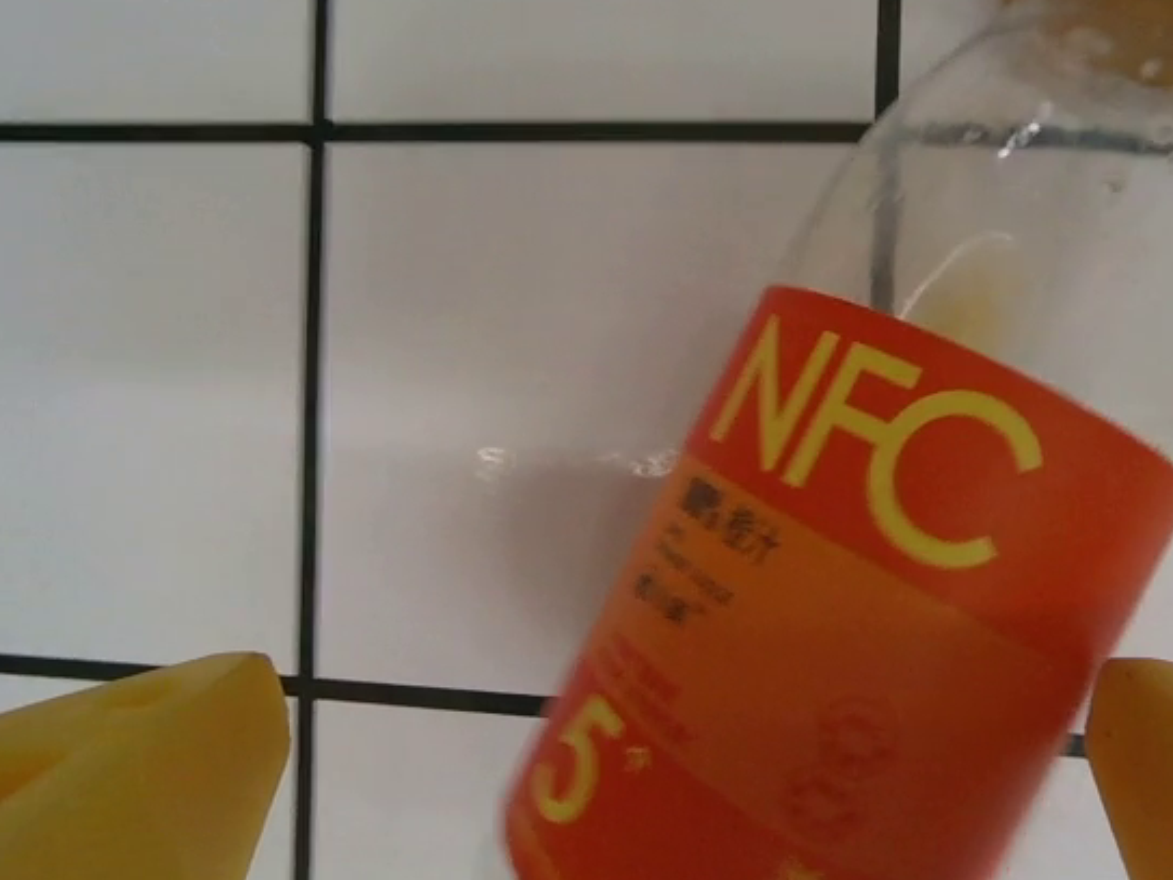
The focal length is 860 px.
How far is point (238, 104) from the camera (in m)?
0.154
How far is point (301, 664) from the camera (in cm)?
15.4
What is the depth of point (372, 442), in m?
0.152
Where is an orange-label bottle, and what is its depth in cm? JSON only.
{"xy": [897, 554], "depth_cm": 8.4}
